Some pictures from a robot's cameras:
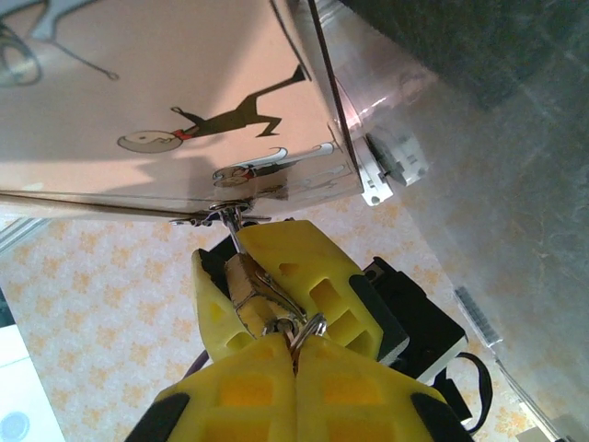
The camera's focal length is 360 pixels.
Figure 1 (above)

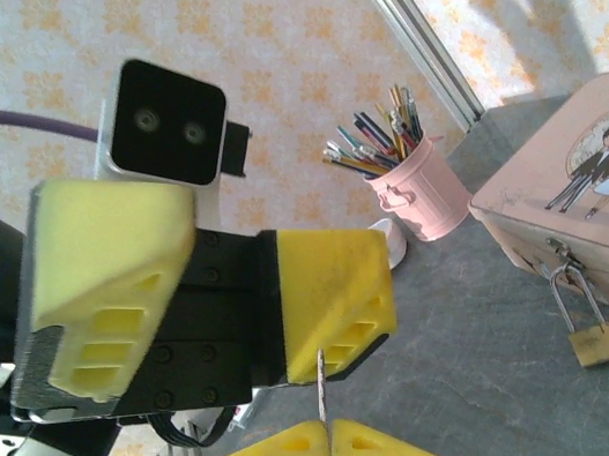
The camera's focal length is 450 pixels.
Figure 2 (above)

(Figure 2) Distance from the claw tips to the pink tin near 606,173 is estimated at 323mm.
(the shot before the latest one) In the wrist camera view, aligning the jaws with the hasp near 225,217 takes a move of 31mm left and 6mm up.
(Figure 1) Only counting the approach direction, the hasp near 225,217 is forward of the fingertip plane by 68mm.
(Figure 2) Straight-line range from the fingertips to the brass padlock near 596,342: 292mm.
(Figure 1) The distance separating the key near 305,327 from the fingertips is 7mm.
